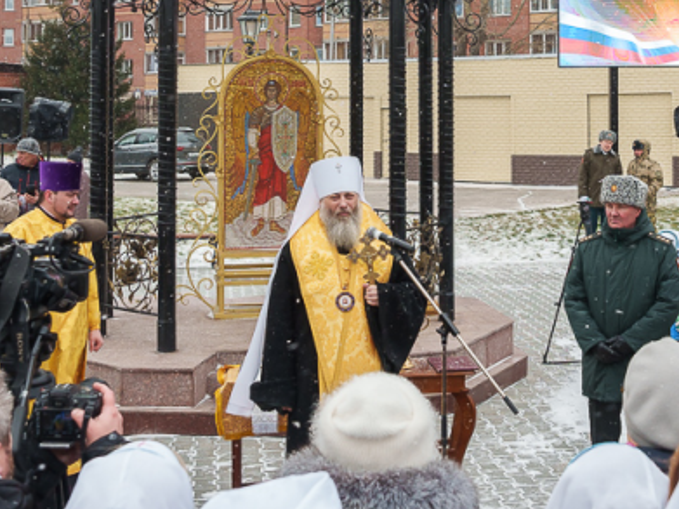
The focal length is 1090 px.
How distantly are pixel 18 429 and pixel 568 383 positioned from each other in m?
6.30

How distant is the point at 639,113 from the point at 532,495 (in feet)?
87.2

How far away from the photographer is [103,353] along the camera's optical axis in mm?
7766

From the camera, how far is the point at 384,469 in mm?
2421

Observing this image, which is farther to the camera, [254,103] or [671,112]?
[671,112]

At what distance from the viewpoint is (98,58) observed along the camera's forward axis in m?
8.44

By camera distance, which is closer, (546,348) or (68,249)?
(68,249)

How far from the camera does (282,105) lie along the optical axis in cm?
969

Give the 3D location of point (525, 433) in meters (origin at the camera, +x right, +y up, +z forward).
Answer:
(1.21, -1.16, 7.13)

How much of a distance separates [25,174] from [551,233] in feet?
35.8

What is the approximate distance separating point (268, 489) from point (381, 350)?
326 centimetres

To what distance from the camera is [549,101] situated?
3179 cm

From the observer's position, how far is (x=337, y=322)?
5.36 meters

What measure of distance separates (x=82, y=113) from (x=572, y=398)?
26410 mm

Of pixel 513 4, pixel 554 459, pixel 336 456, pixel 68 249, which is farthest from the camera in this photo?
pixel 513 4

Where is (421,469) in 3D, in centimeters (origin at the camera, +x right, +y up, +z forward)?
(18, -47, 243)

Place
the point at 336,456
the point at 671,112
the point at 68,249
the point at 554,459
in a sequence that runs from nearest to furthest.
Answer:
the point at 336,456
the point at 68,249
the point at 554,459
the point at 671,112

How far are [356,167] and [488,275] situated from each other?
9.56m

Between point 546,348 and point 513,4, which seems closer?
point 546,348

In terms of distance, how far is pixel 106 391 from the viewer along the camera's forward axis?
296 cm

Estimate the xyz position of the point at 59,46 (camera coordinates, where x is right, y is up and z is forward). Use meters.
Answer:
(-8.46, 6.40, 34.16)

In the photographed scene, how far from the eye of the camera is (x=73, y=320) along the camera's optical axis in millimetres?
6503

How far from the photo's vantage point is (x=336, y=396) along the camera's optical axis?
8.33 feet
